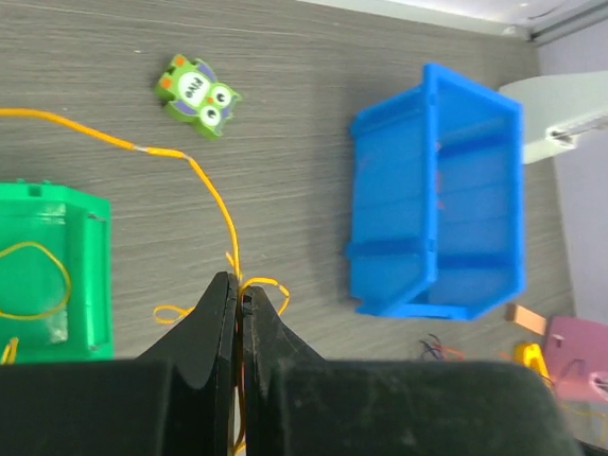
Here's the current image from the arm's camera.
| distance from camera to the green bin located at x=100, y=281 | 12.3 inches |
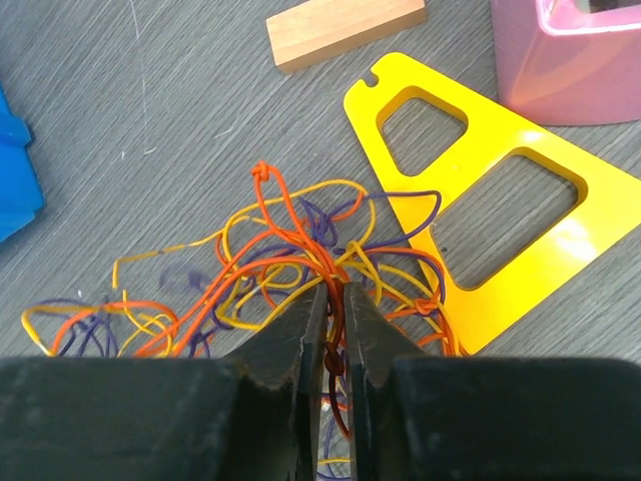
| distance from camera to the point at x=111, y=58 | 10.4 inches |
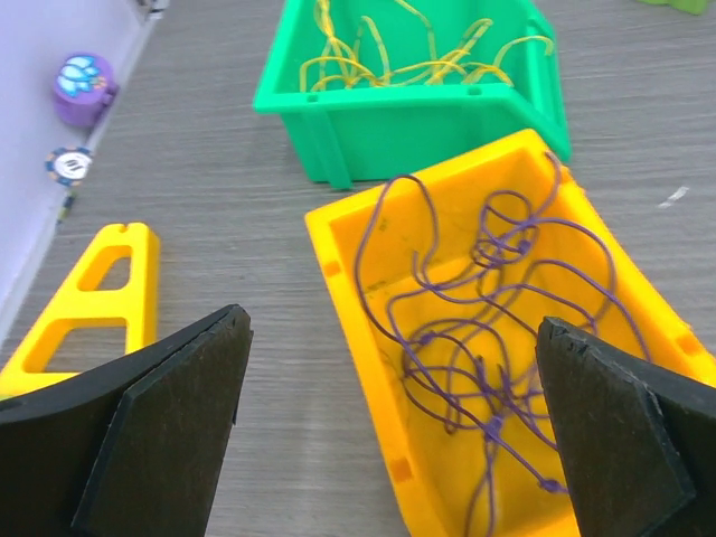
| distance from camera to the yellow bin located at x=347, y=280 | 8.2 inches |
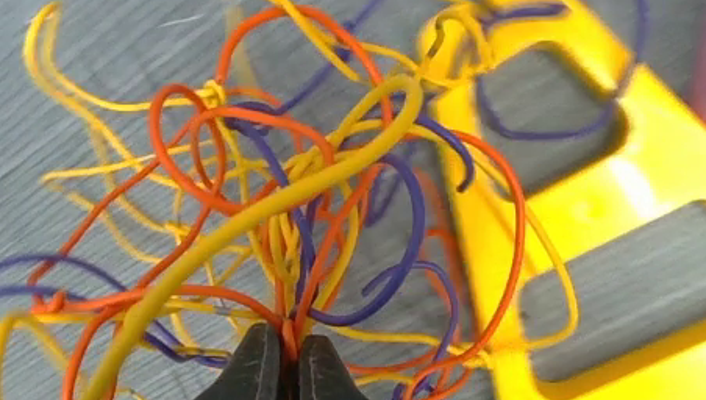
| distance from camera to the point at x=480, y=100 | 7.6 inches |
